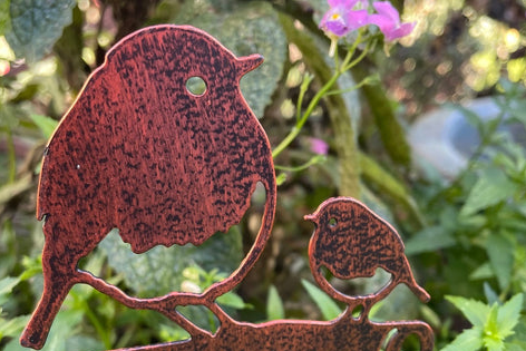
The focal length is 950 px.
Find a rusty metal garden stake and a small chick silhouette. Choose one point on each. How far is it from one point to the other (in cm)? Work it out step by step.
Rusty metal garden stake: pixel (190, 200), depth: about 28.4 cm
Small chick silhouette: pixel (357, 251), depth: about 29.9 cm
Difference across the image: about 5.4 cm
Depth difference = 29.9 - 28.4 = 1.5 cm
Distance = sqrt(difference across the image^2 + depth difference^2) = sqrt(5.4^2 + 1.5^2) = 5.6 cm
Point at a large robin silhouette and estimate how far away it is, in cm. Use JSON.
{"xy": [152, 164], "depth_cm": 27.9}
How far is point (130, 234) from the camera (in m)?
0.282
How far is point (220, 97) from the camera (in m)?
0.279
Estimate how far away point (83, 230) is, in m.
0.277
